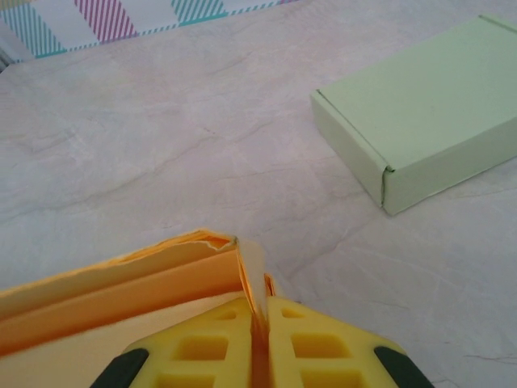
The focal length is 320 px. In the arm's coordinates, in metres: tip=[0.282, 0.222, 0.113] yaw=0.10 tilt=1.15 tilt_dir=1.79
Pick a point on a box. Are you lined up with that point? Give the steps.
Box: pixel (422, 120)
Going straight down, the gripper lands at: (259, 314)
Offset right in the picture ≈ 0.093 m
Offset up in the picture ≈ 0.133 m
Picture right, in the arm's axes = (cos(yaw), sin(yaw)) = (cos(0.10), sin(0.10)) = (0.995, 0.100)
Picture up, in the arm's axes = (-sin(yaw), cos(yaw)) = (-0.100, 0.995)
Move = offset right × picture right + offset up × picture up = 0.093 × (0.995, 0.100) + 0.133 × (-0.100, 0.995) = (0.079, 0.142) m
Goal = tip + move = (0.282, 0.222) + (0.079, 0.142) = (0.361, 0.364) m
Distance to move = √(0.079² + 0.142²) = 0.162 m
Lined up (within 0.02 m)? 0.162 ≥ 0.02, so no
